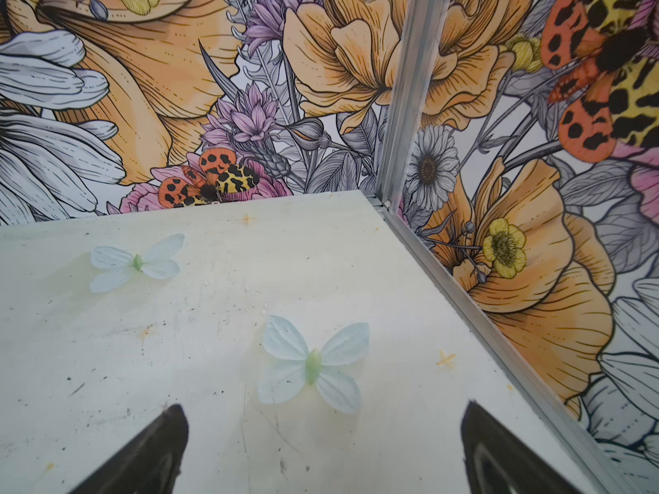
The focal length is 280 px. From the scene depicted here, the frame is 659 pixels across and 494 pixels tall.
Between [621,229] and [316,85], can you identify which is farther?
[316,85]

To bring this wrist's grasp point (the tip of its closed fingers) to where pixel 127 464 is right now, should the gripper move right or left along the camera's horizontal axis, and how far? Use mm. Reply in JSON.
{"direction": "left", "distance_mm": 46}

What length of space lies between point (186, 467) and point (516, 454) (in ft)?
0.66

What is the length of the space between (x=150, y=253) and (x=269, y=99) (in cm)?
24.9

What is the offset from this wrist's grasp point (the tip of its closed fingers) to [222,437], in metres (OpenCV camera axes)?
(-0.074, 0.075, 0.101)

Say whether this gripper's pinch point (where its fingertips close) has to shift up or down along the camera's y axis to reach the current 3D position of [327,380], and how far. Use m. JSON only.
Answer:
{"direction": "down", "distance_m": 0.053}

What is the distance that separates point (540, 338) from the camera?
300mm

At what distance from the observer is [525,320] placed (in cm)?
31.4

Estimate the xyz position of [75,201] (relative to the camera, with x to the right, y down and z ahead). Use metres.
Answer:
(-0.359, -0.060, 0.385)

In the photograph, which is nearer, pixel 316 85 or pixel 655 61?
pixel 655 61

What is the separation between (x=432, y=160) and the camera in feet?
1.40

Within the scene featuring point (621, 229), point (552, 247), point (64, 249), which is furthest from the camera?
point (64, 249)

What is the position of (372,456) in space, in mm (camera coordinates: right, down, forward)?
(30, 139, 193)

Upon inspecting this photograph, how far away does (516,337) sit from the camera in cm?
32.6

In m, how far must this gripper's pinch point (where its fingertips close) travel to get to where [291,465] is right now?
0.13

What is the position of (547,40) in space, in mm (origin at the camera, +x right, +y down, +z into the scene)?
(197, -175, 261)

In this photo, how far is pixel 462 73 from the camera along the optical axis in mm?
353

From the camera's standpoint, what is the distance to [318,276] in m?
0.33

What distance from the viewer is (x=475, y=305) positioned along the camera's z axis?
14.82 inches

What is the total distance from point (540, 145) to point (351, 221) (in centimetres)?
22.6

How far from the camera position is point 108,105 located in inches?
13.42

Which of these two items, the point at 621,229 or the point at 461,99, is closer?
the point at 621,229

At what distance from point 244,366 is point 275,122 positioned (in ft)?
1.05

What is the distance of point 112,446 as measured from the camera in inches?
7.26

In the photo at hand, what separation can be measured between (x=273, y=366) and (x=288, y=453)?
0.213 ft

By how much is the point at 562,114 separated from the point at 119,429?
43.5 centimetres

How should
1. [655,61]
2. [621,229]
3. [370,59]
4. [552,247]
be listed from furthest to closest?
[370,59] → [552,247] → [621,229] → [655,61]
